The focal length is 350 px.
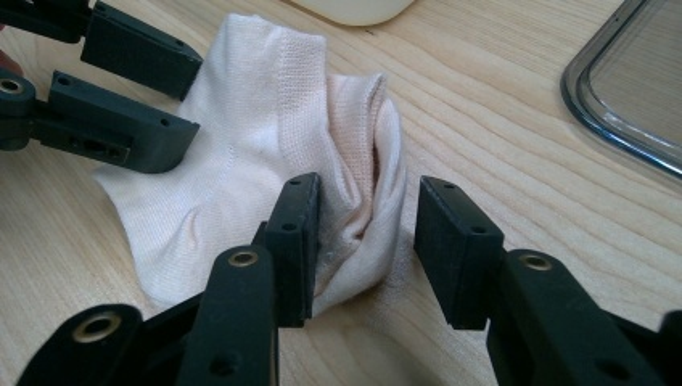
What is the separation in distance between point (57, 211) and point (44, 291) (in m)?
0.031

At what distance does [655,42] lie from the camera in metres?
0.147

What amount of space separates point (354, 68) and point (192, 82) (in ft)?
0.226

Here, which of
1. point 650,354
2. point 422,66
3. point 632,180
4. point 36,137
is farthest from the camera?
point 422,66

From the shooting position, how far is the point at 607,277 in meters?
0.103

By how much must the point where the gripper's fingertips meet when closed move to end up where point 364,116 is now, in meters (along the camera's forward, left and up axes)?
(-0.014, 0.002, 0.030)

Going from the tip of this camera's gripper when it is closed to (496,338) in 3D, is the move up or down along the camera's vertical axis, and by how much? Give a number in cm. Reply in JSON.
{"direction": "down", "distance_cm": 1.9}

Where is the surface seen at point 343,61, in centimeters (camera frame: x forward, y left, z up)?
(15.8, -0.2, 6.0)

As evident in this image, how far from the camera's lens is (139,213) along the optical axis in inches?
4.25

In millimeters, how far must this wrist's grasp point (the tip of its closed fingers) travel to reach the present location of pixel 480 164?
47

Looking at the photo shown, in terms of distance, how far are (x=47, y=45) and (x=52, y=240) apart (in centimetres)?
12.0

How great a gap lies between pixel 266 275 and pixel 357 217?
0.128 ft

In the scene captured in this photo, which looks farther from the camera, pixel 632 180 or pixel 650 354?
pixel 632 180

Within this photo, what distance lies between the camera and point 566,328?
0.160 feet

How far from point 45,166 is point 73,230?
0.037 metres

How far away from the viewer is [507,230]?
11.2 cm

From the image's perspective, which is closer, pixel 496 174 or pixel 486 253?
pixel 486 253

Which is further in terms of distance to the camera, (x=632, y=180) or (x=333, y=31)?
(x=333, y=31)

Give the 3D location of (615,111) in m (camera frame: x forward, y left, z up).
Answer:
(0.130, -0.103, 0.031)

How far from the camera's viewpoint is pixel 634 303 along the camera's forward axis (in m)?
0.099

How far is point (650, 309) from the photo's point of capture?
9.8 cm

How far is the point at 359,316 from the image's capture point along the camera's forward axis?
103 millimetres

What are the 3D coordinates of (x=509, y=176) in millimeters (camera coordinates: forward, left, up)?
(122, -60, 6)

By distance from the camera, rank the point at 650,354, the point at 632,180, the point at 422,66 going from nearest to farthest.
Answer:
the point at 650,354
the point at 632,180
the point at 422,66

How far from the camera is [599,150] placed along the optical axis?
0.125 m

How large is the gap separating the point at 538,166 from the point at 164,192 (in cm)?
12.7

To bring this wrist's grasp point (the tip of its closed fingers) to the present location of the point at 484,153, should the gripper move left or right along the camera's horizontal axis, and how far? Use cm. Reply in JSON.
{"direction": "right", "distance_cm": 4.4}
